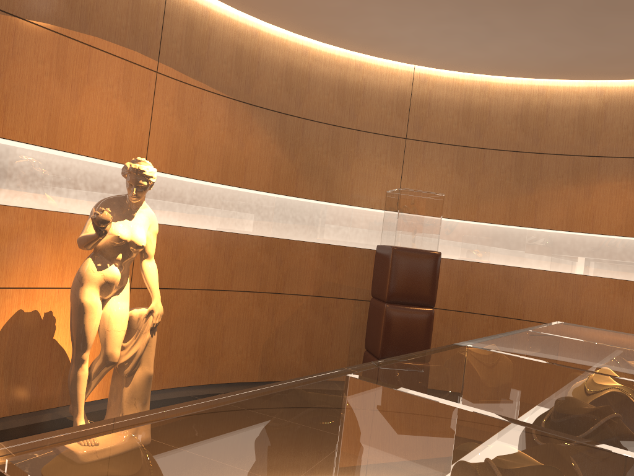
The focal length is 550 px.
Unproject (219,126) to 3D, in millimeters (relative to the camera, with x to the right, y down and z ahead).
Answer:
(-833, -950, 4692)

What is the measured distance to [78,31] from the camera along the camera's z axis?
367 cm

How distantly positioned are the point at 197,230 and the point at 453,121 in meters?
2.81

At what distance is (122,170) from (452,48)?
10.2 ft

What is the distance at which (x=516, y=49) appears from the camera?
475cm

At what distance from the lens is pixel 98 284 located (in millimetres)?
3302

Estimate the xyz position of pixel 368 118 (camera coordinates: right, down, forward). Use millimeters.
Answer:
(512, -1188, 5442)

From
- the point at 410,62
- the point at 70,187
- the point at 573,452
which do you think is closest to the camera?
the point at 573,452

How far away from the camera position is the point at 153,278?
3.52 meters

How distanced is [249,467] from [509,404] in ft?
1.76

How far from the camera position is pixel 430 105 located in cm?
556

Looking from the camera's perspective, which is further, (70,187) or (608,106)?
(608,106)

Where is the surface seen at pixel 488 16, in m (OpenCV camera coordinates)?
(1.30, -1.68, 4.17)

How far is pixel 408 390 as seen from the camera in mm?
925

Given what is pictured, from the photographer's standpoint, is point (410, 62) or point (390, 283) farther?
point (410, 62)

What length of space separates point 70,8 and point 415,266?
320 cm

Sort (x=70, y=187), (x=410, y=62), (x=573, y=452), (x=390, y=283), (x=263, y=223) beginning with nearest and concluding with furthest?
(x=573, y=452) → (x=70, y=187) → (x=390, y=283) → (x=263, y=223) → (x=410, y=62)

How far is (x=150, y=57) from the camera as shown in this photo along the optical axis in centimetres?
415

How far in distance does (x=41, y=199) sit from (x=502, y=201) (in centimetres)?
415

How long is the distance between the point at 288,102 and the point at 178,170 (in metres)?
1.29

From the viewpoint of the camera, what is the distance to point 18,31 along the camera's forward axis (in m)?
3.36

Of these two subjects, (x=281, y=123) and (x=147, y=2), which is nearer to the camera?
(x=147, y=2)

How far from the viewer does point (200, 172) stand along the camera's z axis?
4600 millimetres
